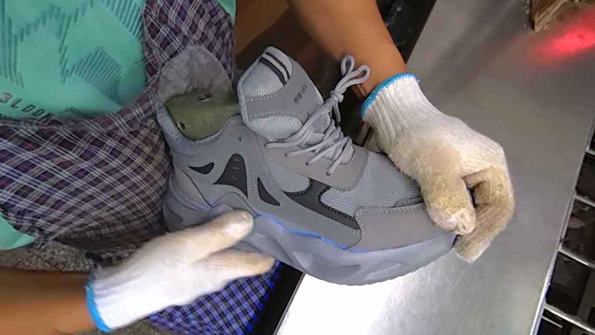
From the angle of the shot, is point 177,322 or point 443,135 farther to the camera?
point 177,322

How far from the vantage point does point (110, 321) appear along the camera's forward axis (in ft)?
0.868

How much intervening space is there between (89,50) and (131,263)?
0.173 metres

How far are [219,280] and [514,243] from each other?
320 millimetres

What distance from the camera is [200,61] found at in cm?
28.5

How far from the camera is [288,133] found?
241 millimetres

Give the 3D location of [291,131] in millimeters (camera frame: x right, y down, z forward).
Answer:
(-5, -28, 240)

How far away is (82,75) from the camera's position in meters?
0.214

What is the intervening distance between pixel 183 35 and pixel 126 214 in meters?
0.190

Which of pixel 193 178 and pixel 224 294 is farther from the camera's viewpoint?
pixel 224 294

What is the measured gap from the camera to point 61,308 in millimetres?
263

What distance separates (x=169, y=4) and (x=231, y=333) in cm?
42.6

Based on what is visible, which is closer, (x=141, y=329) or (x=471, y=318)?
(x=471, y=318)

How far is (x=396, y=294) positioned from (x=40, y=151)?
0.337 meters

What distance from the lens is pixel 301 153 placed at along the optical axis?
0.256 metres

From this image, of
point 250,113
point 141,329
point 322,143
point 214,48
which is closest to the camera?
point 250,113

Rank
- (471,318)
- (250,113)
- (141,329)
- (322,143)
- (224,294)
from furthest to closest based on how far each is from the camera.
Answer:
(141,329), (224,294), (471,318), (322,143), (250,113)

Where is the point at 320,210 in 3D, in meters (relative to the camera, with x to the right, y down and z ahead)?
(0.019, 0.036, 0.255)

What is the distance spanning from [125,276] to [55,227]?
73mm

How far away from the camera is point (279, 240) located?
0.278 meters

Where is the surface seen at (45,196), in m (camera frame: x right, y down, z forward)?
(-0.189, 0.022, 0.232)

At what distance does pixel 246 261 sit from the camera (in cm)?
30.0

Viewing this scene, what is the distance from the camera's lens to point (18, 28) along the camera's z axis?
17.1cm
